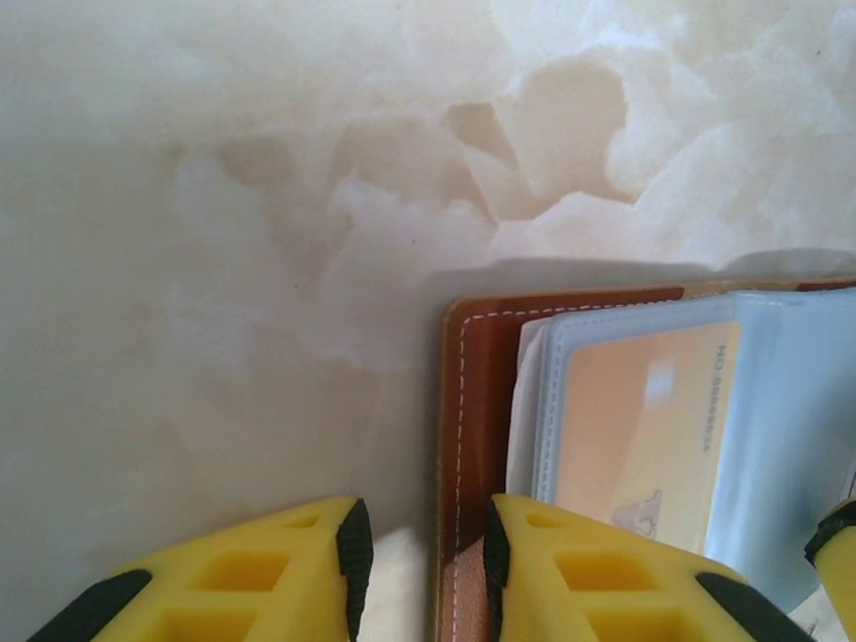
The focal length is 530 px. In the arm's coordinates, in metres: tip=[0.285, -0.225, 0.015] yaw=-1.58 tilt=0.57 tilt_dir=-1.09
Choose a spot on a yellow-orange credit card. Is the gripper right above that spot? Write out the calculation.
Yellow-orange credit card: at (646, 400)
Going straight down, the gripper lands at: (423, 517)
Error right in the picture ≈ 0.043 m
Error up in the picture ≈ 0.018 m
Picture right, in the arm's axes = (cos(yaw), sin(yaw)) = (cos(-1.58), sin(-1.58)) = (-0.009, -1.000)
Picture up, in the arm's axes = (-sin(yaw), cos(yaw)) = (1.000, -0.009)
Move = error right * picture right + error up * picture up = 0.043 * (-0.009, -1.000) + 0.018 * (1.000, -0.009) = (0.018, -0.043) m
New position = tip + move = (0.285, -0.225) + (0.018, -0.043) = (0.303, -0.268) m
Length of the move = sqrt(0.018^2 + (-0.043)^2) = 0.047 m
Lined up (within 0.02 m)? 0.047 >= 0.02, so no
